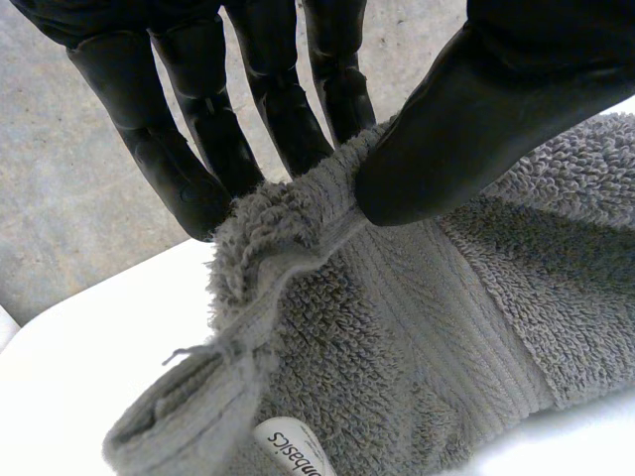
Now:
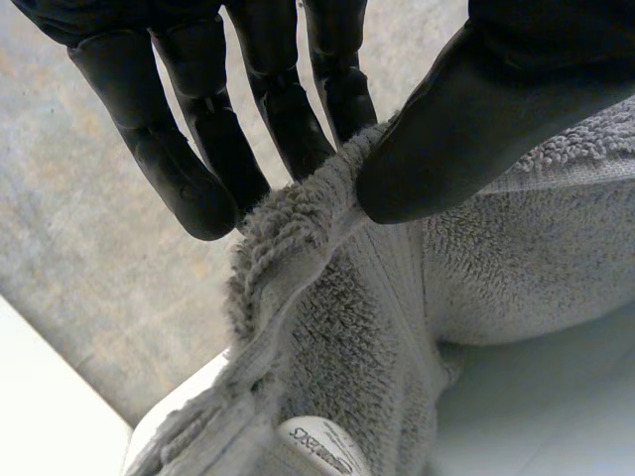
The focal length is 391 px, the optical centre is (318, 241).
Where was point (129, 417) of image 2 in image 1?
[18, 314]
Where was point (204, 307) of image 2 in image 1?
[133, 202]
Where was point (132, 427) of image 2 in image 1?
[19, 325]
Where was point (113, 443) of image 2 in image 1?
out of view
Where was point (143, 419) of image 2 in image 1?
[35, 318]
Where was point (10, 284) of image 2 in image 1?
out of view
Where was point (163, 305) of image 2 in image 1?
[78, 188]
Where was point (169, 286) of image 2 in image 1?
[89, 164]
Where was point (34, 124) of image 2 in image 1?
out of view
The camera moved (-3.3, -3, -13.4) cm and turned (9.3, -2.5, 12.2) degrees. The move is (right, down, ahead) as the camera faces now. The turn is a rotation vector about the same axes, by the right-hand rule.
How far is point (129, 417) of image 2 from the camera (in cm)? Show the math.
Match in image 1: (18, 314)
Lens distortion: small
With the camera's turn undone = (18, 314) rotated by (-9.3, 2.5, -12.2) degrees = (57, 441)
Disparity in x = 57 - 129 = -72 px
Pixels from centre = 57 - 318 = -261 px
Depth = (focal length * move right - pixels from centre * move ahead) / disparity = (391 * (-3.3) - (-261) * (-13.4)) / (-72) = (-1290.3 - 3497.4) / (-72) = -4787.7 / (-72) = 66.5 cm
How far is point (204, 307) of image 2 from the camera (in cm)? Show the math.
Match in image 1: (133, 202)
Lens distortion: small
With the camera's turn undone = (133, 202) rotated by (-9.3, 2.5, -12.2) degrees = (155, 303)
Disparity in x = 155 - 204 = -49 px
Pixels from centre = 155 - 318 = -163 px
Depth = (focal length * move right - pixels from centre * move ahead) / disparity = (391 * (-3.3) - (-163) * (-13.4)) / (-49) = (-1290.3 - 2184.2) / (-49) = -3474.5 / (-49) = 70.9 cm
